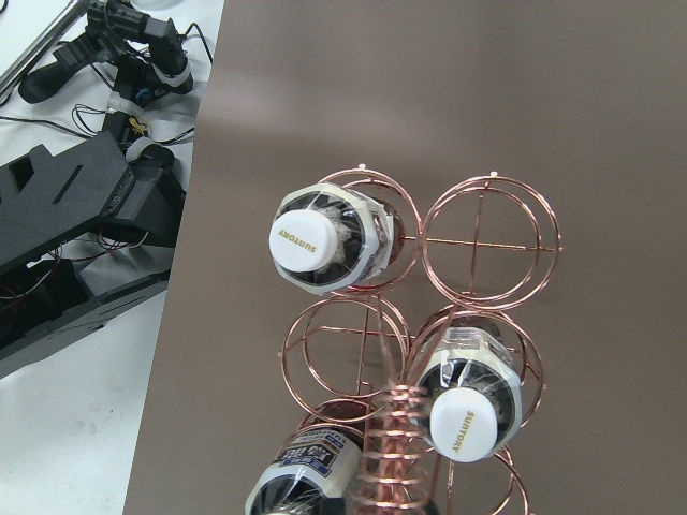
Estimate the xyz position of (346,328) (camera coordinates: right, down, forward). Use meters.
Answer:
(0.002, 0.070, 0.513)

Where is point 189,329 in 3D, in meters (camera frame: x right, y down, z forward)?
(-0.164, 0.074, 0.531)

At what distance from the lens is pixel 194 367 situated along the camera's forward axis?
53.2 centimetres

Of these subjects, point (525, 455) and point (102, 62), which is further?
point (102, 62)

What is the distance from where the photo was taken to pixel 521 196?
0.490 metres

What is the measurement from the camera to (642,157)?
476mm

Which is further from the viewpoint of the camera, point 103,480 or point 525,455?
point 103,480

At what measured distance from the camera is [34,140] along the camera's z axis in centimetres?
65.0

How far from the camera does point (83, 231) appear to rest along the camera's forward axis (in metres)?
0.492

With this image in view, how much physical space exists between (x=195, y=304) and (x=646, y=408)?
0.464 metres

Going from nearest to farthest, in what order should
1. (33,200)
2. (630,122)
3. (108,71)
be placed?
(630,122), (33,200), (108,71)

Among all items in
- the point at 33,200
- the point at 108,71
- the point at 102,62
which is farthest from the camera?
the point at 108,71

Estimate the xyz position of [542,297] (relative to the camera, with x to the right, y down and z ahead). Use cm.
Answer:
(19.5, 3.7, 49.1)

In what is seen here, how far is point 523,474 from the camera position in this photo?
0.499 meters

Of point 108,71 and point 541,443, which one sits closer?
point 541,443

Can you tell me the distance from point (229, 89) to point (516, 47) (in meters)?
0.290

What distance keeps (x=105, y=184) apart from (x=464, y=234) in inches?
14.41

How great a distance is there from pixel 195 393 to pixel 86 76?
1.404 ft

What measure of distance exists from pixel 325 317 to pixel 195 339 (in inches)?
5.57

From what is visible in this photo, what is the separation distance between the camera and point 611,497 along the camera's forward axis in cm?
49.0

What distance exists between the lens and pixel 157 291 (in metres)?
0.583

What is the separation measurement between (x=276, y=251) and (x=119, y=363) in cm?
44.2

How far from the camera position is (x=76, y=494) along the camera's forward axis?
657 mm
